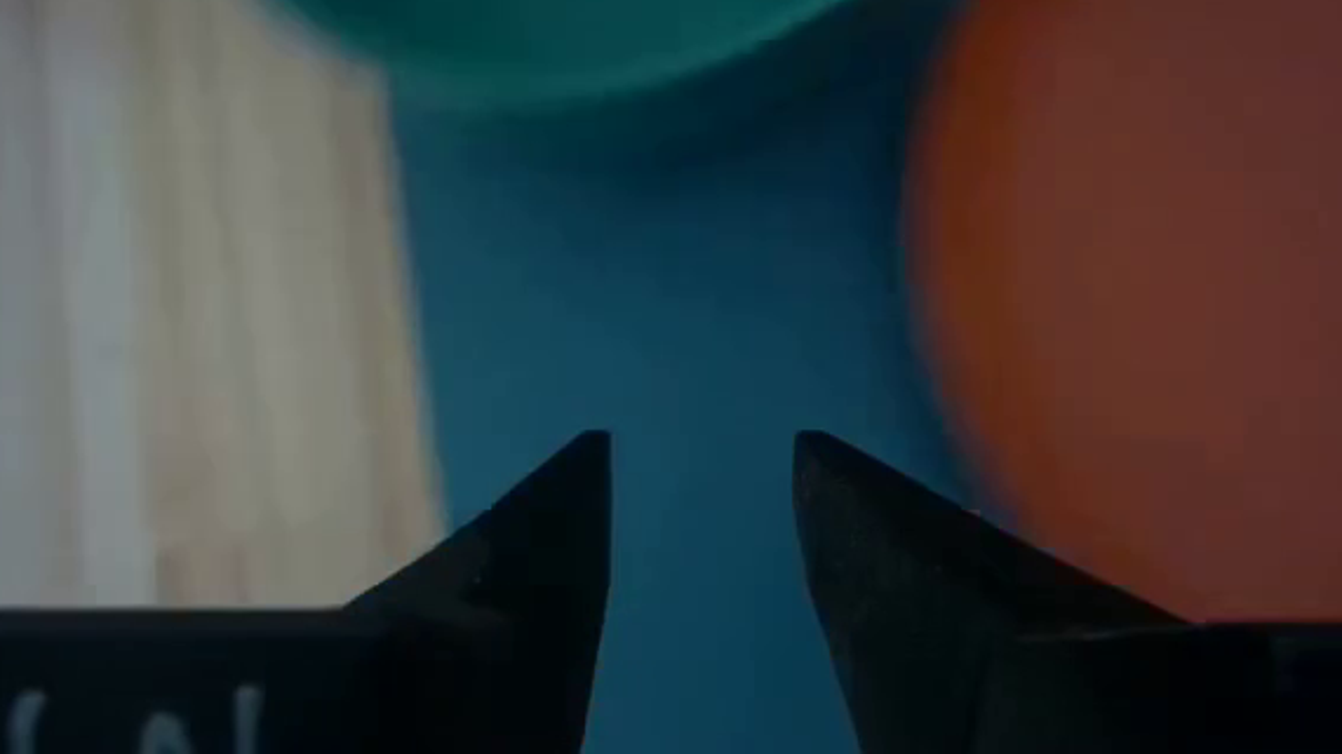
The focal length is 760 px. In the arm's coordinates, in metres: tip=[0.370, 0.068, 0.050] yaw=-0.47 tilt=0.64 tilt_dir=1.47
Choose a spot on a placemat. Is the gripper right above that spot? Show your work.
Placemat: pixel (666, 311)
Going straight down, the gripper lands at: (760, 488)
Gap right in the picture ≈ -0.019 m
Gap up in the picture ≈ 0.039 m
Picture right, in the arm's axes = (cos(yaw), sin(yaw)) = (cos(-0.47), sin(-0.47)) = (0.892, -0.453)
Picture up, in the arm's axes = (-sin(yaw), cos(yaw)) = (0.453, 0.892)
Move = gap right × picture right + gap up × picture up = -0.019 × (0.892, -0.453) + 0.039 × (0.453, 0.892) = (0.001, 0.043) m
New position = tip + move = (0.370, 0.068) + (0.001, 0.043) = (0.371, 0.111) m
Distance to move = √(0.001² + 0.043²) = 0.043 m
Lined up (within 0.02 m)? 0.043 ≥ 0.02, so no
